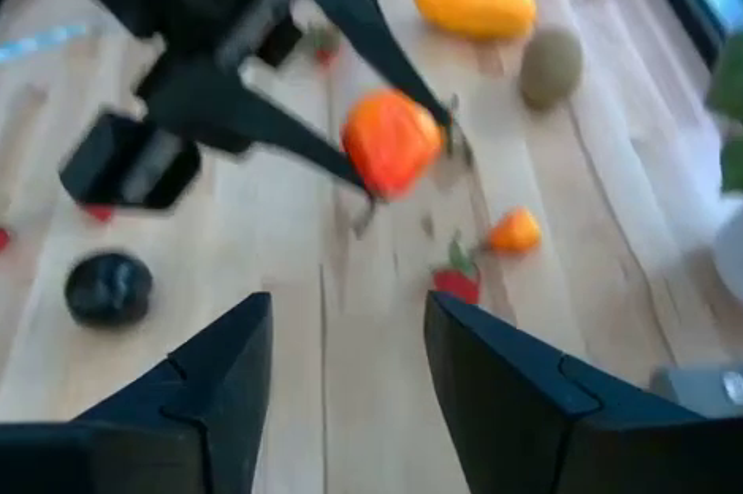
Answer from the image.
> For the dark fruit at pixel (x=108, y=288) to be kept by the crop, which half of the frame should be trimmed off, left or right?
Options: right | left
right
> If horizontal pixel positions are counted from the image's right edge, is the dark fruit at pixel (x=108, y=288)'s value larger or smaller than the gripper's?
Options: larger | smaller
larger
